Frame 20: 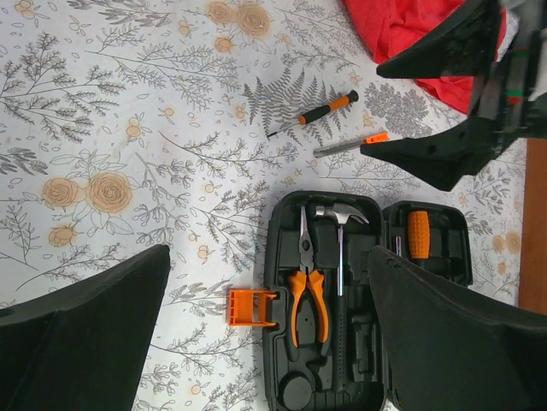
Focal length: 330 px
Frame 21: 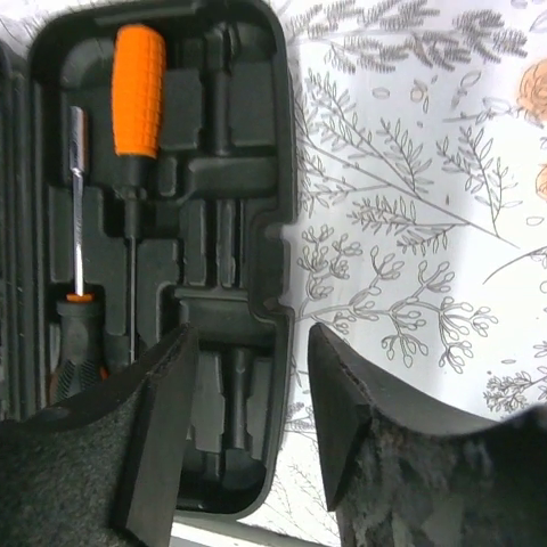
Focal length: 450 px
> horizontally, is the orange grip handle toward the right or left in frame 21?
left
